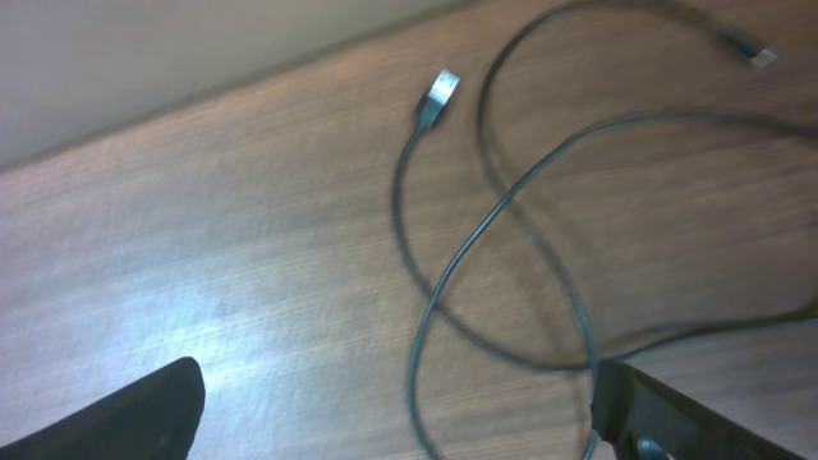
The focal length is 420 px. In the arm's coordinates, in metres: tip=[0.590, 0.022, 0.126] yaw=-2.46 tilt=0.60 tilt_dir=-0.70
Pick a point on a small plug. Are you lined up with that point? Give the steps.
Small plug: at (432, 104)
Spot straight below the gripper: (438, 331)
Error right in the picture ≈ -0.002 m
Error up in the picture ≈ 0.131 m
Picture right, in the arm's axes = (cos(yaw), sin(yaw)) = (cos(-2.46), sin(-2.46)) = (-0.777, -0.630)
Picture up, in the arm's axes = (-sin(yaw), cos(yaw)) = (0.630, -0.777)
Move = error right × picture right + error up × picture up = -0.002 × (-0.777, -0.630) + 0.131 × (0.630, -0.777) = (0.084, -0.101) m
Goal = tip + move = (0.590, 0.022) + (0.084, -0.101) = (0.674, -0.079) m
Distance to move = √(0.084² + (-0.101)²) = 0.131 m
Lined up (within 0.02 m)? 0.131 ≥ 0.02, so no
